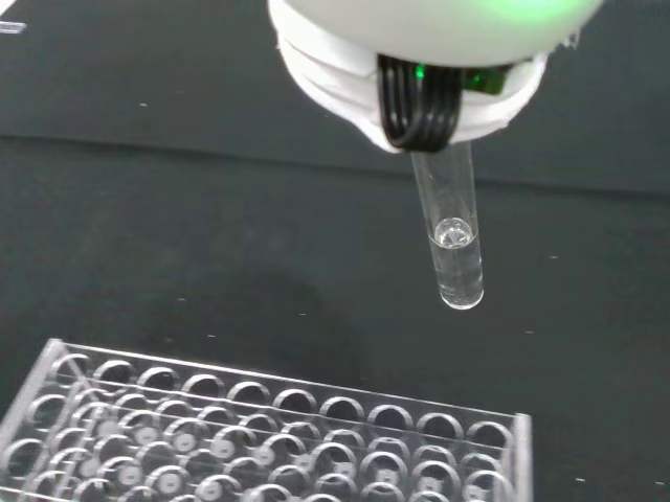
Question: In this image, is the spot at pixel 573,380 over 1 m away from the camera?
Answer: no

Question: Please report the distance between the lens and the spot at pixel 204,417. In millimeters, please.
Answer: about 361 mm

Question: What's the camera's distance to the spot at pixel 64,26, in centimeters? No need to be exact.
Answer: about 70 cm

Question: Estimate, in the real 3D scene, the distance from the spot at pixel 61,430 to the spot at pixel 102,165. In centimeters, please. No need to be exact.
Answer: about 27 cm

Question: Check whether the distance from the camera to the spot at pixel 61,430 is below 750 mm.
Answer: yes

